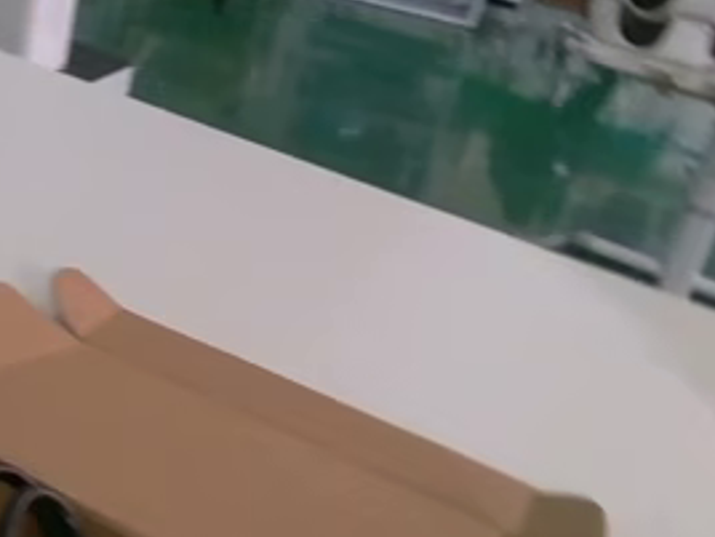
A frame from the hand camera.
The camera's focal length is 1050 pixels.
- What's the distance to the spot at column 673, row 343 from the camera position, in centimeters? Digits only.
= 74.7
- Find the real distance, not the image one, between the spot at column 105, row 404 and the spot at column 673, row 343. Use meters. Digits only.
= 0.437
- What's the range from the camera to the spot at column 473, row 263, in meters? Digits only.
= 0.783
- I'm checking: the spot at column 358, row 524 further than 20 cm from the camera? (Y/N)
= Y
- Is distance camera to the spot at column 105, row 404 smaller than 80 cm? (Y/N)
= Y
